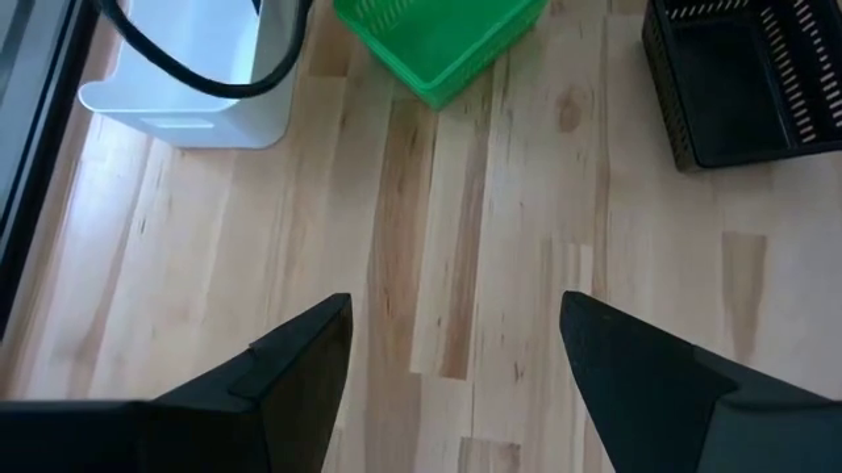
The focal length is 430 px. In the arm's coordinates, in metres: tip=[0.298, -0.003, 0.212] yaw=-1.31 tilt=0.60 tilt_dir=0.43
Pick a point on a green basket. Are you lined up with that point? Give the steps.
Green basket: pixel (437, 38)
Spot straight below the gripper: (473, 335)
Gap right in the picture: about -0.024 m
Gap up in the picture: about 0.261 m
Picture right, in the arm's axes = (cos(yaw), sin(yaw)) = (cos(-1.31), sin(-1.31)) = (0.258, -0.966)
Picture up, in the arm's axes = (-sin(yaw), cos(yaw)) = (0.966, 0.258)
Move = gap right * picture right + gap up * picture up = -0.024 * (0.258, -0.966) + 0.261 * (0.966, 0.258) = (0.246, 0.091) m
Goal = tip + move = (0.298, -0.003) + (0.246, 0.091) = (0.544, 0.088) m
Distance to move = sqrt(0.246^2 + 0.091^2) = 0.262 m
Lined up (within 0.02 m)? 0.262 >= 0.02, so no
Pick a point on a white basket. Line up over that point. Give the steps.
White basket: pixel (229, 44)
Spot straight below the gripper: (473, 335)
Gap right in the picture: about -0.226 m
Gap up in the picture: about 0.278 m
Picture right, in the arm's axes = (cos(yaw), sin(yaw)) = (cos(-1.31), sin(-1.31)) = (0.258, -0.966)
Picture up, in the arm's axes = (-sin(yaw), cos(yaw)) = (0.966, 0.258)
Move = gap right * picture right + gap up * picture up = -0.226 * (0.258, -0.966) + 0.278 * (0.966, 0.258) = (0.210, 0.290) m
Goal = tip + move = (0.298, -0.003) + (0.210, 0.290) = (0.508, 0.287) m
Distance to move = sqrt(0.210^2 + 0.290^2) = 0.358 m
Lined up already (within 0.02 m)? 0.358 >= 0.02, so no
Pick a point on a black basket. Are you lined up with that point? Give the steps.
Black basket: pixel (743, 54)
Spot straight below the gripper: (473, 335)
Gap right in the picture: about 0.230 m
Gap up in the picture: about 0.223 m
Picture right, in the arm's axes = (cos(yaw), sin(yaw)) = (cos(-1.31), sin(-1.31)) = (0.258, -0.966)
Picture up, in the arm's axes = (-sin(yaw), cos(yaw)) = (0.966, 0.258)
Move = gap right * picture right + gap up * picture up = 0.230 * (0.258, -0.966) + 0.223 * (0.966, 0.258) = (0.275, -0.165) m
Goal = tip + move = (0.298, -0.003) + (0.275, -0.165) = (0.573, -0.168) m
Distance to move = sqrt(0.275^2 + (-0.165)^2) = 0.321 m
Lined up (within 0.02 m)? 0.321 >= 0.02, so no
